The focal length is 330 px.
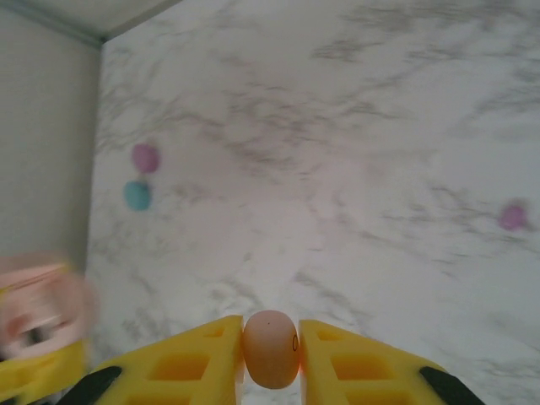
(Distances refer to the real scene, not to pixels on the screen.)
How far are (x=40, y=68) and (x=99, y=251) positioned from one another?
41.3 centimetres

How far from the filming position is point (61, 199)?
2.440ft

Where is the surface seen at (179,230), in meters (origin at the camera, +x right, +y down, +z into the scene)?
(-0.148, 0.042, 0.543)

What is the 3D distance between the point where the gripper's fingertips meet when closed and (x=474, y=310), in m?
0.274

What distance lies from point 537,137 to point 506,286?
0.126 metres

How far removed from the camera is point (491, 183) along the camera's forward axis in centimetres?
29.0

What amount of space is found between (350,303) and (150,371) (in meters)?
0.325

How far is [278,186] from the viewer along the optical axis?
0.429 metres

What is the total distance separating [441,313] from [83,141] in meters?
0.805

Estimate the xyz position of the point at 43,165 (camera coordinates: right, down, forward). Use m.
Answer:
(-0.490, -0.085, 0.713)

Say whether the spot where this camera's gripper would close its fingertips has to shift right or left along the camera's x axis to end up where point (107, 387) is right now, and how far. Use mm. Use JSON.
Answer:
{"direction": "left", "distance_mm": 29}

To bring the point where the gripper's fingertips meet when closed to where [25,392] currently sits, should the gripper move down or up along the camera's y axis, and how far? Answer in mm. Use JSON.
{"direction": "down", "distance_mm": 64}

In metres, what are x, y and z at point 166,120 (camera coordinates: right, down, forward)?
(-0.182, -0.149, 0.583)

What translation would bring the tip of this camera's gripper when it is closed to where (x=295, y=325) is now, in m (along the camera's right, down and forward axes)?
(0.030, 0.110, 0.308)

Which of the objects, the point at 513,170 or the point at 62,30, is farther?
the point at 62,30

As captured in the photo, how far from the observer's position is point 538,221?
0.269 metres

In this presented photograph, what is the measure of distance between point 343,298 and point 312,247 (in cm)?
6.7

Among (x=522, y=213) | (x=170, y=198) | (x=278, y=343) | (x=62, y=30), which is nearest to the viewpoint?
(x=278, y=343)

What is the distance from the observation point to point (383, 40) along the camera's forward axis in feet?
1.171

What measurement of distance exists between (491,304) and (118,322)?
0.611 meters

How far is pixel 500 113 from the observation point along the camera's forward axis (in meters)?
0.289

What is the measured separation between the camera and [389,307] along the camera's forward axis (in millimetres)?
336

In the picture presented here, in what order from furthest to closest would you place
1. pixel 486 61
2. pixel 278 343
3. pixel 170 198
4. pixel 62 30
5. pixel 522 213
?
1. pixel 62 30
2. pixel 170 198
3. pixel 486 61
4. pixel 522 213
5. pixel 278 343

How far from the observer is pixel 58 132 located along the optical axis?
73.7cm

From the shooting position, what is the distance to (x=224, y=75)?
0.502 metres

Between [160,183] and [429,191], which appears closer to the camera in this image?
[429,191]

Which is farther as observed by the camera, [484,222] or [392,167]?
[392,167]
